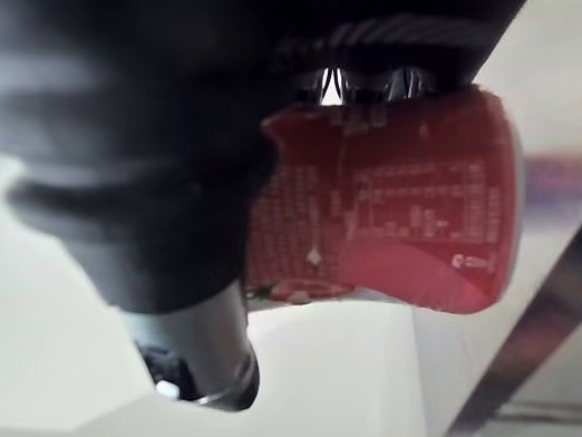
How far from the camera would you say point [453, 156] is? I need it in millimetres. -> 78 mm
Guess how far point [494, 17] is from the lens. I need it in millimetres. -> 62 mm
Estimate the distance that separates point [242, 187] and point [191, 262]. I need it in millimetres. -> 17 mm
